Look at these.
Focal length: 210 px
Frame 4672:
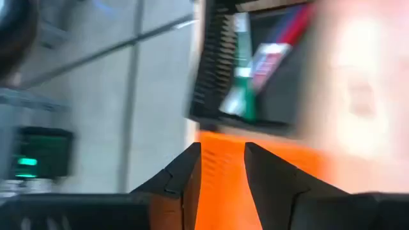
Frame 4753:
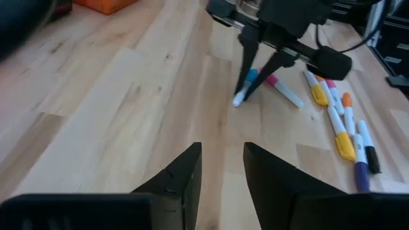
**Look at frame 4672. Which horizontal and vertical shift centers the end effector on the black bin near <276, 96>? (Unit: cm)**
6.3 cm right, then 0.2 cm up.

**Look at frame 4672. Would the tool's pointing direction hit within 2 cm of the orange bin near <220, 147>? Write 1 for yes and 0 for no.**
0

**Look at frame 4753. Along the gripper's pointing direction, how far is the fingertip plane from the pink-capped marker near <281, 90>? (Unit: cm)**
Roughly 20.8 cm.

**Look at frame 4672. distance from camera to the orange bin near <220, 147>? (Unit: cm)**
Roughly 21.3 cm.

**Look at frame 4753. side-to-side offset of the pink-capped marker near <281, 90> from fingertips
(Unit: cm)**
10.2 cm right.

